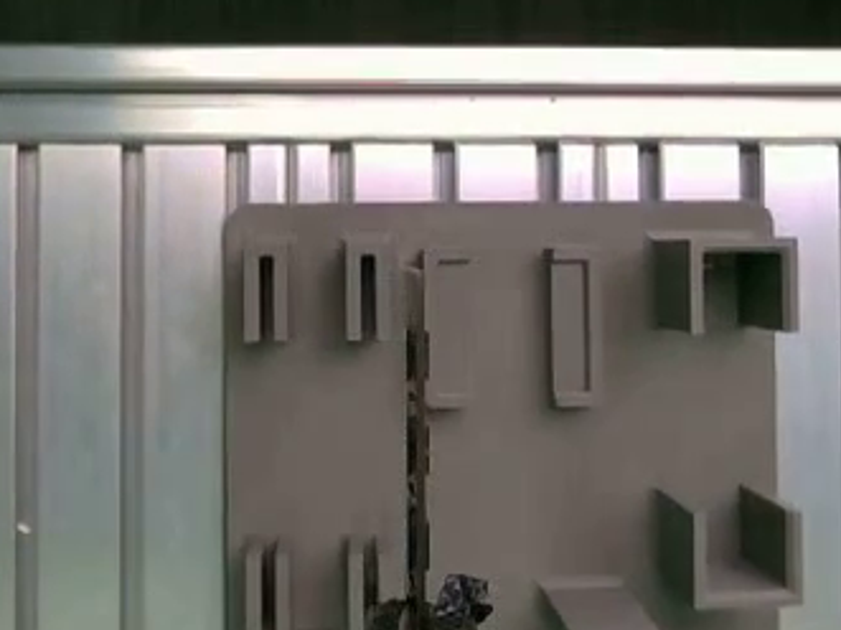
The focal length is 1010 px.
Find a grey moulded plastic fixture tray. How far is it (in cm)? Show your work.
Pixel: (603, 334)
Opposite edges: (228, 471), (777, 467)
Apparent size = √((777 − 228)² + (471 − 467)²) = 549 px
Actual size ≈ 20.7 cm
Distance from the camera = focal length × actual size / apparent size = 1010 × 20.7 / 549 = 38.1 cm
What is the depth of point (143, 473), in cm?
37.9
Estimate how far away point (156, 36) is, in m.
1.195
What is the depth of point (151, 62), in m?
0.383
